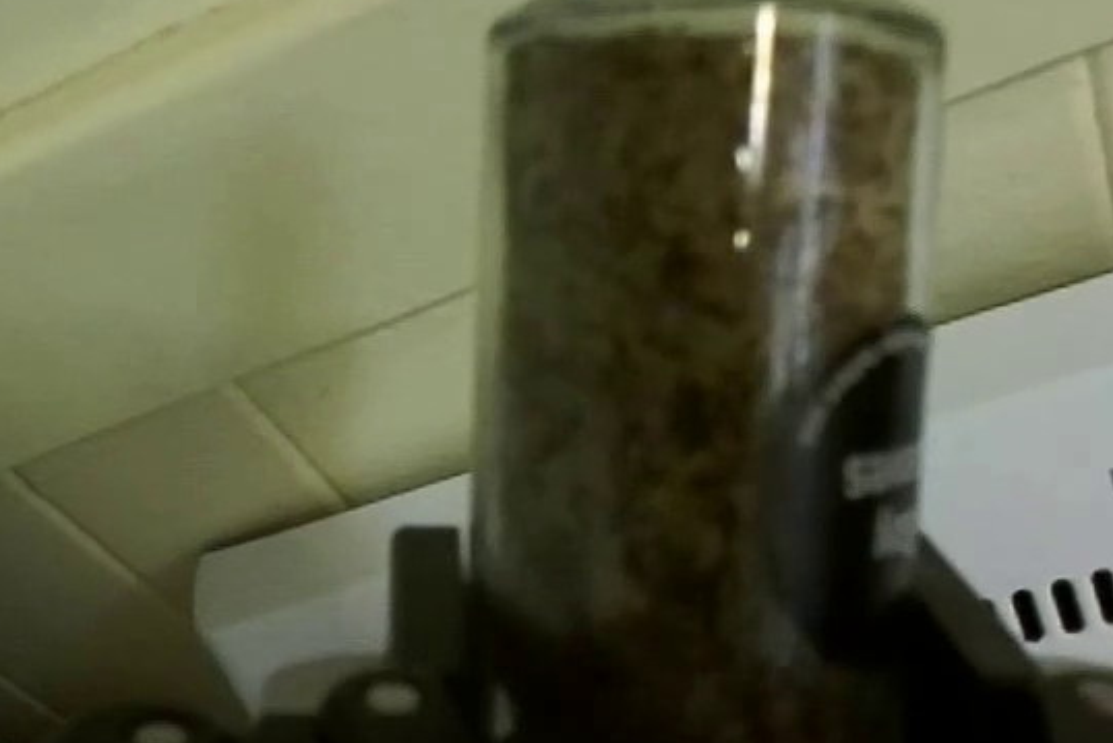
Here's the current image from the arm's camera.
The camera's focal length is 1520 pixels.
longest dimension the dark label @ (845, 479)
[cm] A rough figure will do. Somewhere around 3cm.
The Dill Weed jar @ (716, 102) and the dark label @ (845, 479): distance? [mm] Around 35mm, point to point.
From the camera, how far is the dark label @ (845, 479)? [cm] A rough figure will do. I'd say 13cm.
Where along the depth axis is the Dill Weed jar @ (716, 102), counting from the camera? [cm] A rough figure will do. Maybe 13cm.
